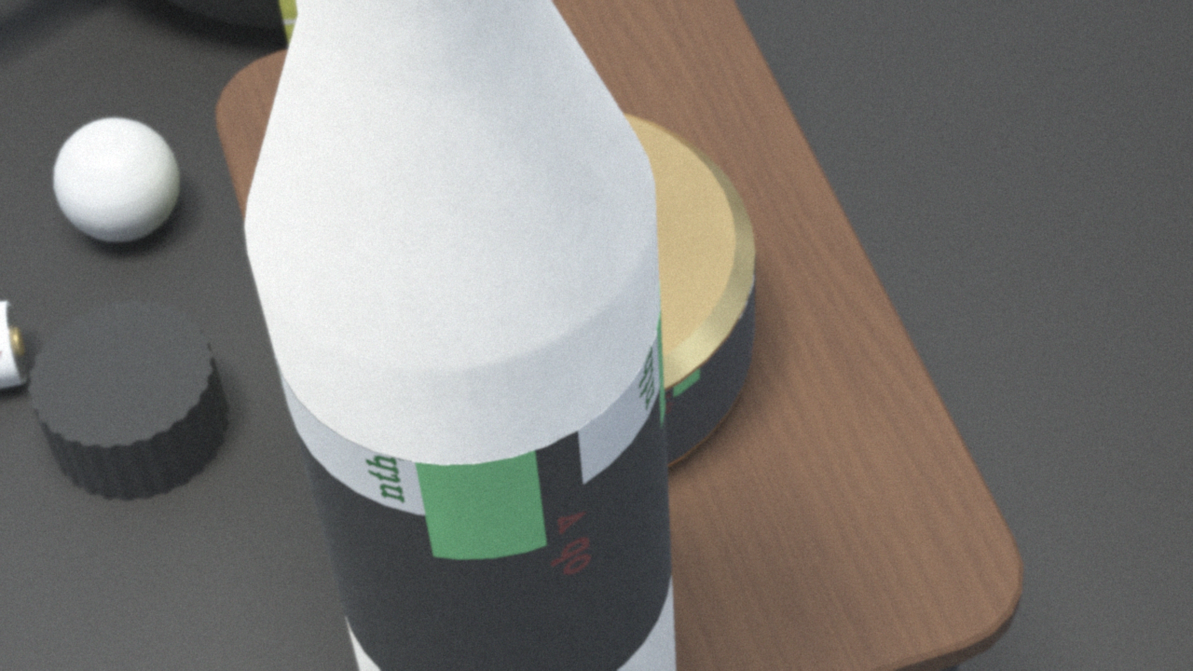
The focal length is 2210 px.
[request] Compared with the cap at <130, 400>, is the spot at pixel <973, 622> closer to the camera?
[reply] Yes
[request] I need to know: is the spot at pixel <963, 564> nearer the camera than the spot at pixel <208, 414> is?
[reply] Yes
[request] what's the real distance the cap at <130, 400> to the ball at <116, 180>
(in cm) Roughly is fine. Use a full sentence.
[reply] The distance of the cap at <130, 400> from the ball at <116, 180> is about 8cm.
[request] How far from the camera would you say the ball at <116, 180> is (cm)? Roughly is fine. Use a full sentence.
[reply] From where the picture was taken, the ball at <116, 180> is about 70cm away.
[request] From the camera's point of view, is the spot at pixel <348, 70> more than 20cm away?
[reply] Yes
[request] Is the gap between the camera and the spot at pixel <793, 154> smaller than 100cm?
[reply] Yes
[request] Quick check: how far is the spot at pixel <963, 564> from the spot at pixel <498, 480> (cm)? Roughly is fine. Use a full sentence.
[reply] Taking depth into account, the spot at pixel <963, 564> and the spot at pixel <498, 480> are 15cm apart.
[request] Quick one: depth of the spot at pixel <498, 480> (cm)? Roughly is fine. Use a full sentence.
[reply] From the lens, the spot at pixel <498, 480> is about 33cm away.
